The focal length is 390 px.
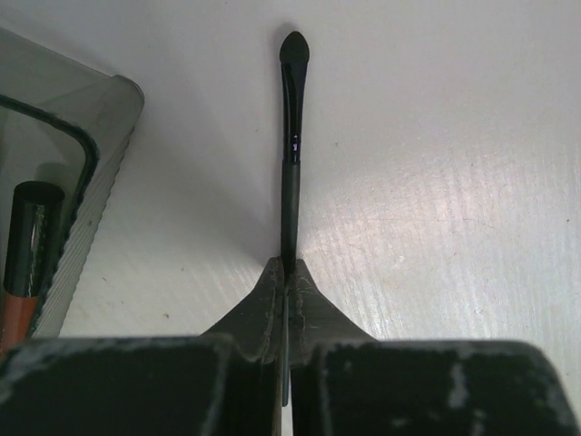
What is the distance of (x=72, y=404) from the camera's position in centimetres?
3.0

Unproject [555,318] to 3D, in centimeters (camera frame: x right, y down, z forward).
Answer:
(12.2, 4.6, 17.8)

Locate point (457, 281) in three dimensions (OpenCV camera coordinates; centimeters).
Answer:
(6.9, 2.6, 16.2)

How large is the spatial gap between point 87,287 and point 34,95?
0.306 ft

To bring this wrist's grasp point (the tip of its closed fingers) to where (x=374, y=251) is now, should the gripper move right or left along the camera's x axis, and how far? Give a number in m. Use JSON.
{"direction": "right", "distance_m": 0.034}

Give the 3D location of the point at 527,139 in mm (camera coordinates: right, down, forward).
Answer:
(81, -27, 133)

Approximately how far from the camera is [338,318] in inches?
3.44

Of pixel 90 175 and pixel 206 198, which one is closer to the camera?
pixel 90 175

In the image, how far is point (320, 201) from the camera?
0.138 metres

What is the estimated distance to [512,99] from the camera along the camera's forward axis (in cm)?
12.6

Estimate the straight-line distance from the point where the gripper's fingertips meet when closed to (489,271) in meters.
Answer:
0.085

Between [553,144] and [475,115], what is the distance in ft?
0.107

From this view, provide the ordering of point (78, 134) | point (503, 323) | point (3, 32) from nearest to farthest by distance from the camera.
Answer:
point (78, 134) → point (3, 32) → point (503, 323)

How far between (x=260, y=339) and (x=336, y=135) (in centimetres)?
7.5

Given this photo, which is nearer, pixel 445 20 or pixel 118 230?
pixel 445 20

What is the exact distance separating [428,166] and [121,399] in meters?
0.125

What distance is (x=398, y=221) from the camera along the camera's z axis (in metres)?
0.145

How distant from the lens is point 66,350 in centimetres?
3.3

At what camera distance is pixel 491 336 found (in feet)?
0.592

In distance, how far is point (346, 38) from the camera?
0.113 m

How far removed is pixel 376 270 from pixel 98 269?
0.349 feet

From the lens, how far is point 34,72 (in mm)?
87

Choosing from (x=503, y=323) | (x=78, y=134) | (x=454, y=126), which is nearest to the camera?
(x=78, y=134)

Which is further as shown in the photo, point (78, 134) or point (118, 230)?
point (118, 230)

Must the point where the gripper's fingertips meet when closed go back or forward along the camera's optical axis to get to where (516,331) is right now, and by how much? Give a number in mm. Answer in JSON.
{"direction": "forward", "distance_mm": 31}

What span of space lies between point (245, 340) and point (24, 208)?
86 millimetres

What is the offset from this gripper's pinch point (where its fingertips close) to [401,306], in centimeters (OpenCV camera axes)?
(4.9, 2.0, 1.7)
